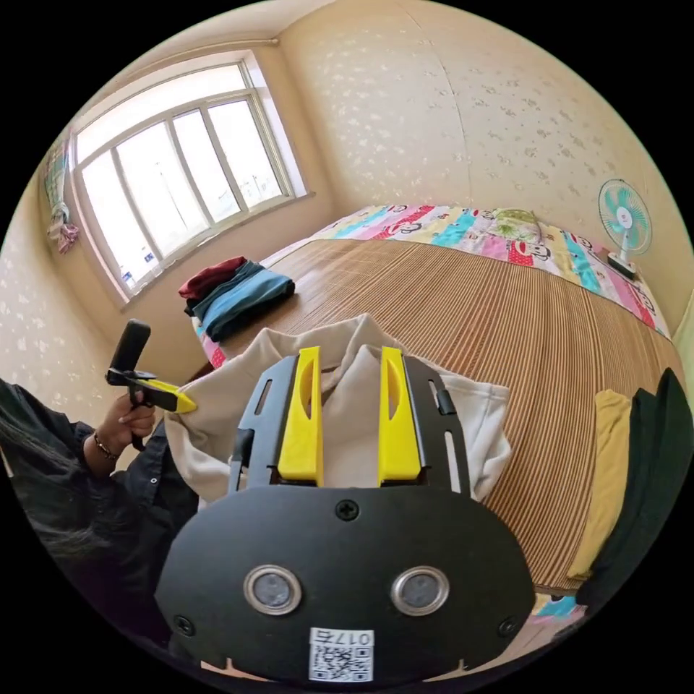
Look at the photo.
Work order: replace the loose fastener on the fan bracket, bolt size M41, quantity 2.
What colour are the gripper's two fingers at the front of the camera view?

The gripper's fingers are yellow.

Give me the depth of the surface at column 283, row 223. Report lengths in mm.

about 1424 mm

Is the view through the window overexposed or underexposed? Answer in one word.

Overexposed

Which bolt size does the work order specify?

M41

Find the distance between the bed near column 470, row 318 and the striped bamboo mat near column 506, row 340. Report lengths in mm.

about 93 mm

Along the viewing direction, how far away is the bed near column 470, row 318? Report lengths in mm.

about 389 mm

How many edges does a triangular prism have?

Nine edges

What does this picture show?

A fisheye view from a gripper shows a person holding another gripper beside a bed with a striped mat, clothes on it, a small fan and a bright window.

